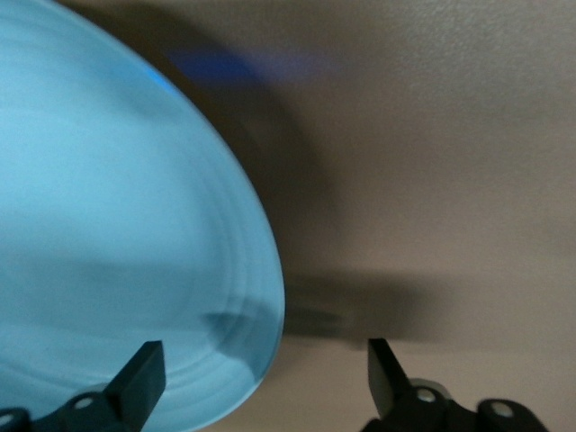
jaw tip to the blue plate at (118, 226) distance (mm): 85
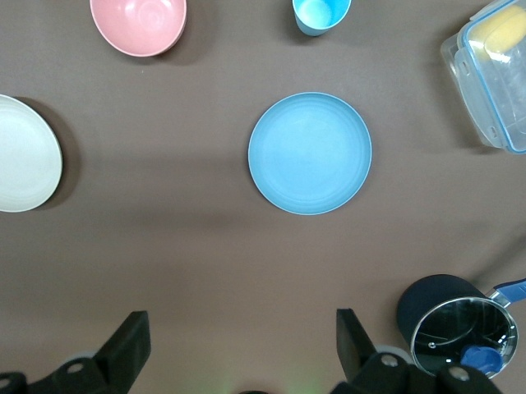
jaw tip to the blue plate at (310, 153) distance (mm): 406
